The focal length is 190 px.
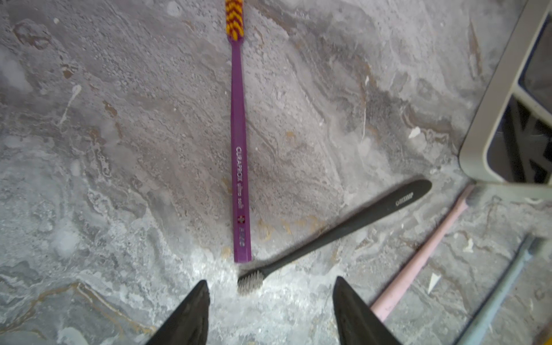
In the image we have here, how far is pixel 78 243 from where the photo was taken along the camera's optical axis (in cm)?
13.7

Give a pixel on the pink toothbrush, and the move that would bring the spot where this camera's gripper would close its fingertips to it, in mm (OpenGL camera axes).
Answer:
(424, 250), offset (136, -11, -76)

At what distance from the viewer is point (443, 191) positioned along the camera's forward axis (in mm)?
179

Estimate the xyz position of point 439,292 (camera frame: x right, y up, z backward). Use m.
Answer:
(0.160, -0.102, -0.183)

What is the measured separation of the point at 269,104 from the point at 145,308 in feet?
0.57

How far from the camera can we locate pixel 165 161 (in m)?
0.14

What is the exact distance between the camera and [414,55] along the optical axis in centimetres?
17.0

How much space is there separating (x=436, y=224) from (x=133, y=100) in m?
0.27

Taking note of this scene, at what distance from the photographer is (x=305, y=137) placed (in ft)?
0.52

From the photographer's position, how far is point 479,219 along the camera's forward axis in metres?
0.19

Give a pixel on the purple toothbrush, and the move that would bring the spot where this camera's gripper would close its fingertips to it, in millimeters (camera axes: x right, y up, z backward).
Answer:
(238, 134), offset (-24, 80, -48)

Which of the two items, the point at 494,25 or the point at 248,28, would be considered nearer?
the point at 248,28

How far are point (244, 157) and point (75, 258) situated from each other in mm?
137

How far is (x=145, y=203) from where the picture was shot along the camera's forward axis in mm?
142

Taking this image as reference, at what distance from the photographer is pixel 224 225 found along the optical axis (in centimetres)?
15.1

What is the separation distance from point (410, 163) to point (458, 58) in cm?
10.1

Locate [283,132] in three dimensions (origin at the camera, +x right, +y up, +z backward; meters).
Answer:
(0.010, 0.033, -0.155)

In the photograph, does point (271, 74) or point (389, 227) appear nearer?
point (271, 74)

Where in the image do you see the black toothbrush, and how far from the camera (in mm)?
[343,227], 160 mm

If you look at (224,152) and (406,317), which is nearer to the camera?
(224,152)
